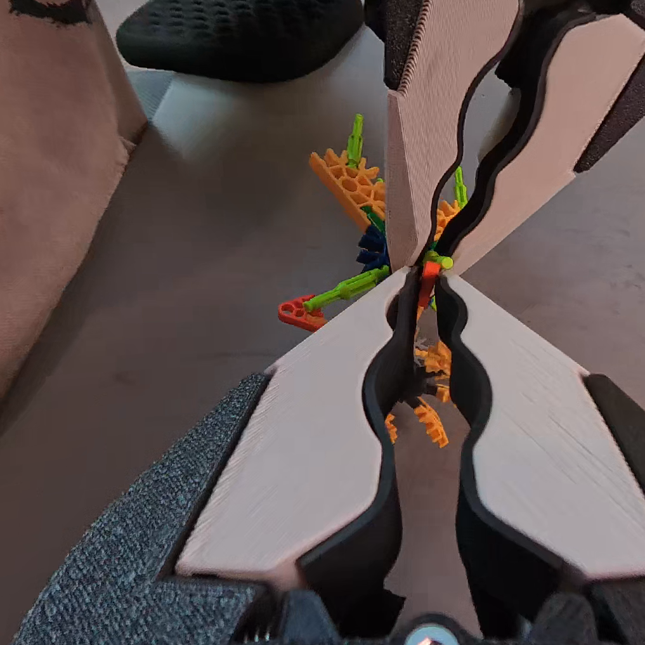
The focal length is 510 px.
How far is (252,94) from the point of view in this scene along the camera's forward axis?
0.369 metres

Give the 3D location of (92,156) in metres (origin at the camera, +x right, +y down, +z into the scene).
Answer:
(-0.112, -0.085, 0.298)

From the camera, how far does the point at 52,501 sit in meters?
0.222

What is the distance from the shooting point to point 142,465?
22.0cm

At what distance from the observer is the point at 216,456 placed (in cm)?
8.4

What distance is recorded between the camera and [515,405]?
84 mm

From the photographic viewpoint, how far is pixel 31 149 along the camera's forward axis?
0.264 m

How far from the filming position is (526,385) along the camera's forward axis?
88 millimetres

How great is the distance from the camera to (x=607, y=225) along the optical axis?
0.226 m

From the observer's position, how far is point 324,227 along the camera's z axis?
0.275 m

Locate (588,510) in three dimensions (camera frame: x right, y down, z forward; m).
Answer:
(0.037, 0.026, 0.064)

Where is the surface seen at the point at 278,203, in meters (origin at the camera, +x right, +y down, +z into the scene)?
(-0.020, -0.066, 0.295)
